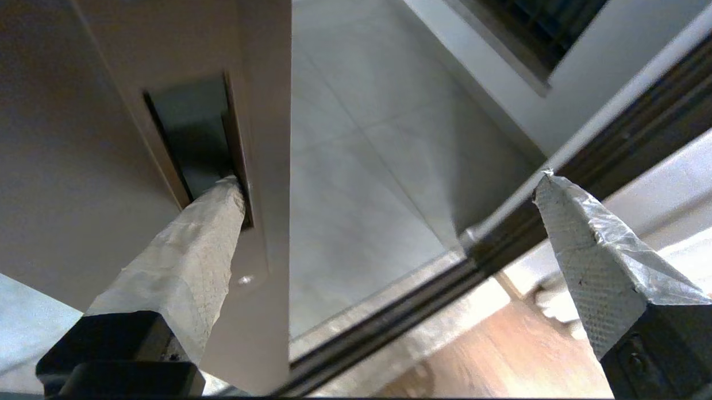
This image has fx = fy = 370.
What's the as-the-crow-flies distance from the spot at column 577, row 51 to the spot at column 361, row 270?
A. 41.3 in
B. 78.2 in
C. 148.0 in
A
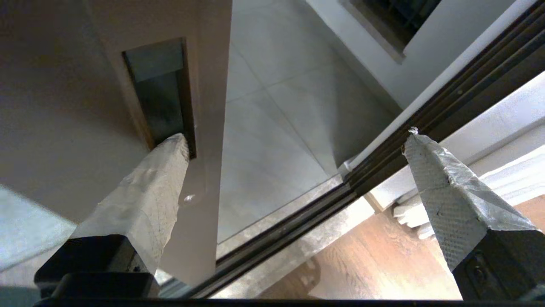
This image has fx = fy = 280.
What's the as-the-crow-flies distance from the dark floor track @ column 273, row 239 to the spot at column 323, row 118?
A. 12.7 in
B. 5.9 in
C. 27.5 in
C
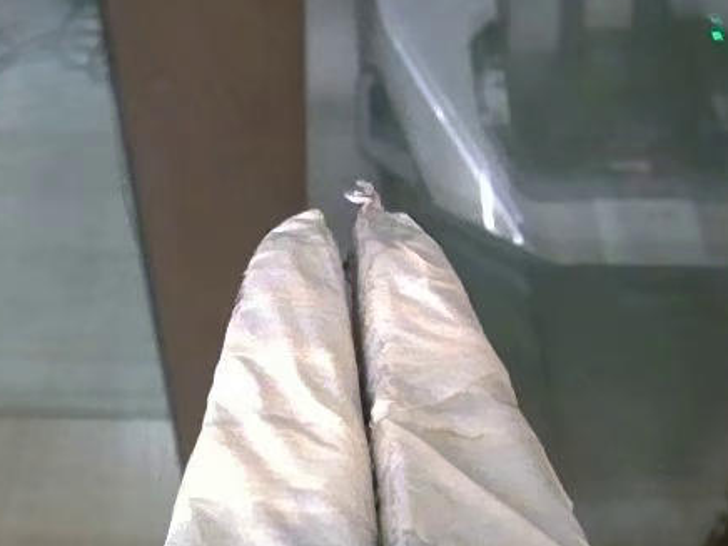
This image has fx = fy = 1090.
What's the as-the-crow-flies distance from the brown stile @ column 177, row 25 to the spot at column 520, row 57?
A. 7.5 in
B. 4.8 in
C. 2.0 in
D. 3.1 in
A
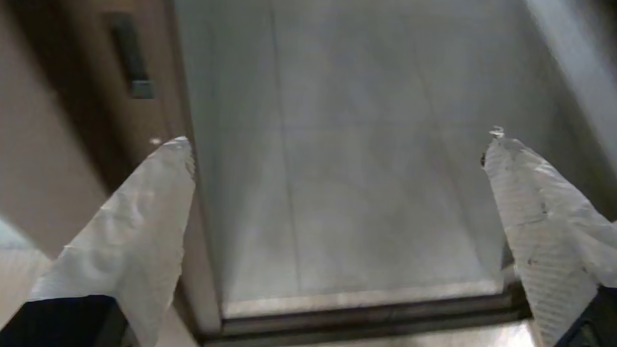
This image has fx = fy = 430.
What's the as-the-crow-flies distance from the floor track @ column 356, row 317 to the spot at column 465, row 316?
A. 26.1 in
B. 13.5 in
B
